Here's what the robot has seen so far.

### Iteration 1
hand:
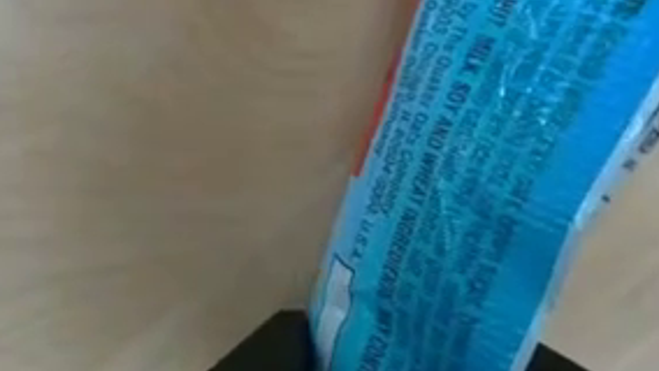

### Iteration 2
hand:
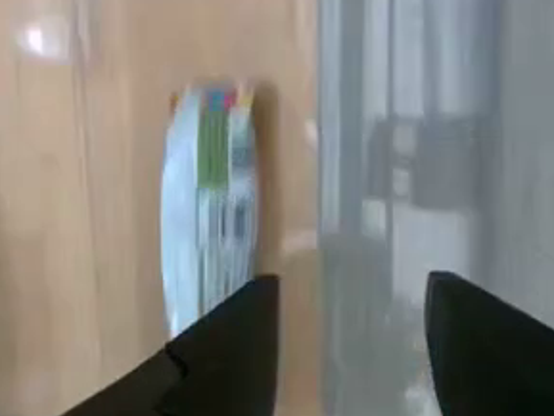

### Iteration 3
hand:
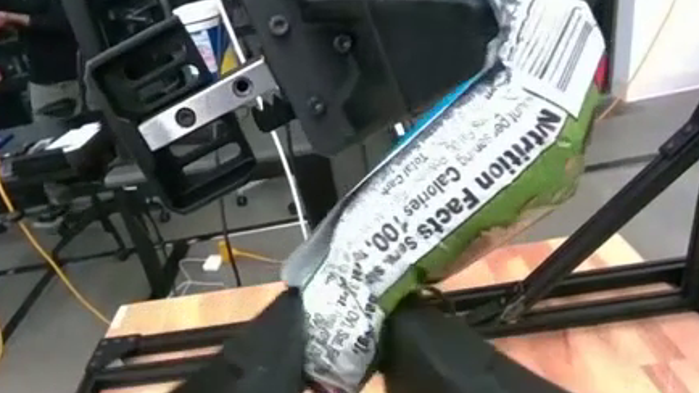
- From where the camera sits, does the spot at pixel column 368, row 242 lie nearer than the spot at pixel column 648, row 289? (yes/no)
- yes
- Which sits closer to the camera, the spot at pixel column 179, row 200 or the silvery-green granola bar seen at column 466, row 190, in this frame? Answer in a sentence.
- The silvery-green granola bar seen at column 466, row 190 is nearer the lens.
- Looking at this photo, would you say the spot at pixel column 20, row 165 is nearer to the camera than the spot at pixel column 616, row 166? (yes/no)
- yes
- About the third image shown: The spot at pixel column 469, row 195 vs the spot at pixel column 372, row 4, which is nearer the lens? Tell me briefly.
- The spot at pixel column 469, row 195, I think.
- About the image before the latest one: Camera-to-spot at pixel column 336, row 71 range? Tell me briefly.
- Looks like 20.2 cm.
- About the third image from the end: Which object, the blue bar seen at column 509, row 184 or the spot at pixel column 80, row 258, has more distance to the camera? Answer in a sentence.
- The spot at pixel column 80, row 258 is further away.
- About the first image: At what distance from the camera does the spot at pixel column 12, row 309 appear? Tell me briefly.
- Maybe 9.7 cm.
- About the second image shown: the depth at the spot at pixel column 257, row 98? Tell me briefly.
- Maybe 21.1 cm.
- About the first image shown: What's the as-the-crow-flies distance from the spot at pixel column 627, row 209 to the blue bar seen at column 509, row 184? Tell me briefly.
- Around 4.6 cm, point to point.
